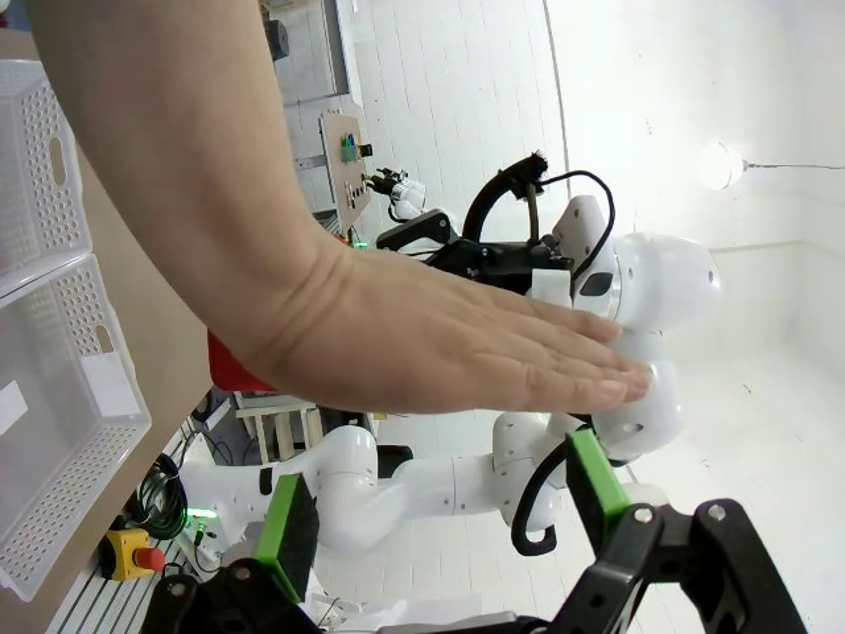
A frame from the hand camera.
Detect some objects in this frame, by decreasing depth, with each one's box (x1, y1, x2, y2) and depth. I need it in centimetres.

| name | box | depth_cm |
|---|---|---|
| wooden stool | [234, 392, 323, 464] | 265.6 |
| red plastic object | [133, 548, 166, 572] | 57.0 |
| white plastic basket | [0, 255, 151, 601] | 43.9 |
| white plastic basket | [0, 61, 91, 297] | 39.5 |
| red plastic object | [207, 332, 276, 392] | 28.3 |

